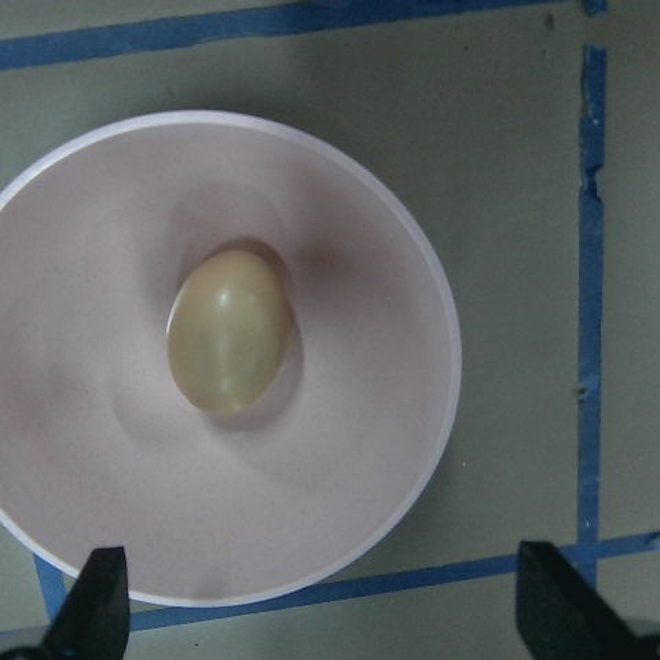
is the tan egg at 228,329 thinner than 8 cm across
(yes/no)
yes
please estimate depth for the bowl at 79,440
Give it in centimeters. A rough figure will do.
Roughly 22 cm from the viewpoint.
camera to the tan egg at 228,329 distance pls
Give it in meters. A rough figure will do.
That's 0.20 m.
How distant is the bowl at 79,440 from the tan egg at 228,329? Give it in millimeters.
The distance is about 68 mm.
